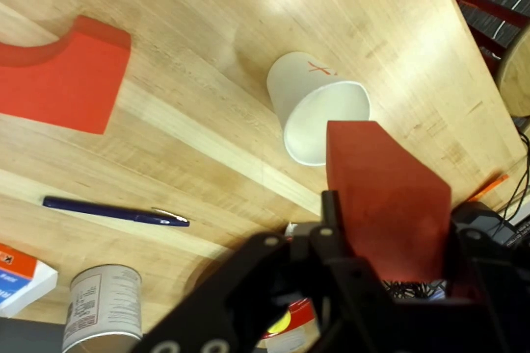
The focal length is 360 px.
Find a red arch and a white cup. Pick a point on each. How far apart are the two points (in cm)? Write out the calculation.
Red arch: at (63, 88), depth ≈ 25.2 cm
White cup: at (294, 90), depth ≈ 28.4 cm
Difference across the image ≈ 16.0 cm
Depth difference = 28.4 - 25.2 = 3.2 cm
Total distance = sqrt(difference across the image^2 + depth difference^2) = sqrt(16.0^2 + 3.2^2) = 16.3 cm
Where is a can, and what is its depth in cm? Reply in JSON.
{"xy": [105, 299], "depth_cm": 39.3}
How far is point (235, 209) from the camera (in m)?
0.439
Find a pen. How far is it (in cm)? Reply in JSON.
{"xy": [115, 211], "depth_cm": 37.0}
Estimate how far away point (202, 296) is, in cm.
9.2
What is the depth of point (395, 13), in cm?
35.0
